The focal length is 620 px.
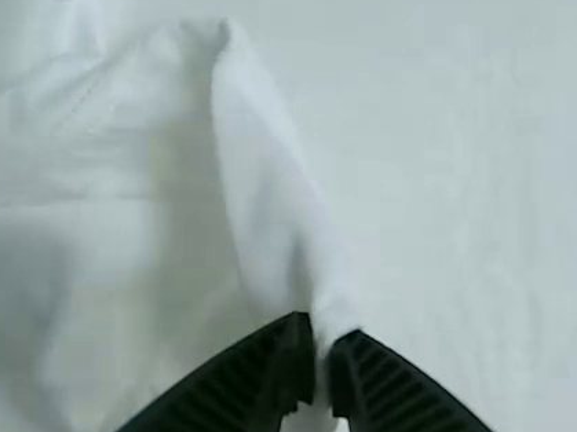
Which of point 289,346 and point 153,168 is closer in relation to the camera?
point 289,346

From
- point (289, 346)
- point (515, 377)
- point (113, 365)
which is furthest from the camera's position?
point (515, 377)

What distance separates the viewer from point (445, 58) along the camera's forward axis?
0.218 metres

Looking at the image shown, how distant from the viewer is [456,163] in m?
0.210

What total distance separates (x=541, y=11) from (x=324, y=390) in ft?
0.566

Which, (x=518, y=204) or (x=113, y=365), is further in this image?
(x=518, y=204)

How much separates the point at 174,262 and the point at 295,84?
0.083 meters

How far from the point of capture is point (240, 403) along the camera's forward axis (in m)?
0.089

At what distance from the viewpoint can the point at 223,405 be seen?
0.089m

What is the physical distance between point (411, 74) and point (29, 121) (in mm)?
122

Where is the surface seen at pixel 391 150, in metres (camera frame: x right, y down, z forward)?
(0.035, -0.022, 0.212)

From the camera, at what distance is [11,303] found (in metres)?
0.162

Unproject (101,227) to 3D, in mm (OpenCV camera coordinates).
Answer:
(-48, 3, 166)

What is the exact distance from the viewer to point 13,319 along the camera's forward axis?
0.532ft

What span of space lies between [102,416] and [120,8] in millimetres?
138

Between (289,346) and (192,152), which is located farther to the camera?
(192,152)

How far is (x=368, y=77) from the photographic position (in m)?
0.217

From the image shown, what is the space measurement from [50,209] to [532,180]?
0.494 ft

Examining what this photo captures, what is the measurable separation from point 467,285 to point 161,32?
0.404 ft

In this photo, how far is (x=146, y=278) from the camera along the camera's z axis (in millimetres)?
166

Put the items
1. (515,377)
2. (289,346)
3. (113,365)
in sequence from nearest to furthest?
(289,346) < (113,365) < (515,377)

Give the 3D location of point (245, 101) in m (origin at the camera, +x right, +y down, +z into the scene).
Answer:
(-0.011, -0.030, 0.166)

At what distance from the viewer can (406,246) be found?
0.204 metres
